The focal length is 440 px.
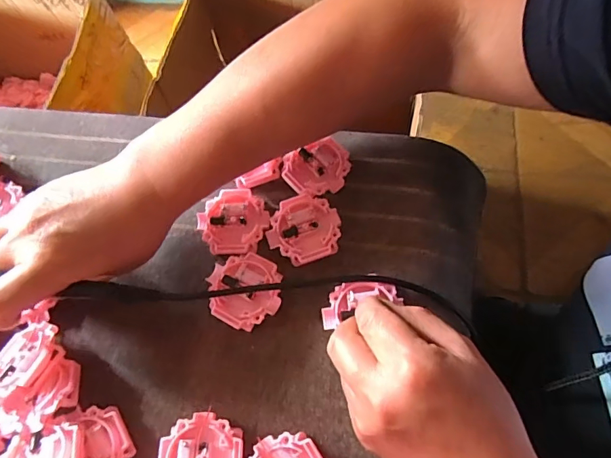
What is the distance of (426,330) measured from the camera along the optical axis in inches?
10.28

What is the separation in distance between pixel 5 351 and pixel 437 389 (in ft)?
0.948

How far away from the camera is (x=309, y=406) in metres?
0.292

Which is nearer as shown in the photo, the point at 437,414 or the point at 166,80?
the point at 437,414

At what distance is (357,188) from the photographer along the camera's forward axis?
34.7 centimetres

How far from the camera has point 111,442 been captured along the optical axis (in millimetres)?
282

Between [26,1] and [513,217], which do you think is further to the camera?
[513,217]

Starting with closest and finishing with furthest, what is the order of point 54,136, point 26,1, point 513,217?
1. point 54,136
2. point 26,1
3. point 513,217

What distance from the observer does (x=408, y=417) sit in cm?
22.2

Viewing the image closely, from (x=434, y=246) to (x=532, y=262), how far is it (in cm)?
77.4

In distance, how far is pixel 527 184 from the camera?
107.7 centimetres

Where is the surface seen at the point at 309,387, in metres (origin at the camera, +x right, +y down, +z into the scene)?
(0.003, 0.107, 0.297)

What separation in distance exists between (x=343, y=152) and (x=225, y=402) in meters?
0.205

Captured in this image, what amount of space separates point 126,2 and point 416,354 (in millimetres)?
1539

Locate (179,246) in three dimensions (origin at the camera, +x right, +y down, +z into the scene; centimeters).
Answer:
(-10.0, 1.4, 34.6)

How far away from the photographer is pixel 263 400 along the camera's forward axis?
0.972ft

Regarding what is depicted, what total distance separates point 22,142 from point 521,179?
40.93 inches

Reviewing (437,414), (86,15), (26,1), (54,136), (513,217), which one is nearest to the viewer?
(437,414)

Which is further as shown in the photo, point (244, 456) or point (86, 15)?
point (86, 15)

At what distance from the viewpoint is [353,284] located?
12.15 inches

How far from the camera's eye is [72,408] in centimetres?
29.0

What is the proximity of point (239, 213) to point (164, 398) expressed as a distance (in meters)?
0.142

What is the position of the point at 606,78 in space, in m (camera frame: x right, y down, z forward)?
(0.164, -0.082, 0.239)
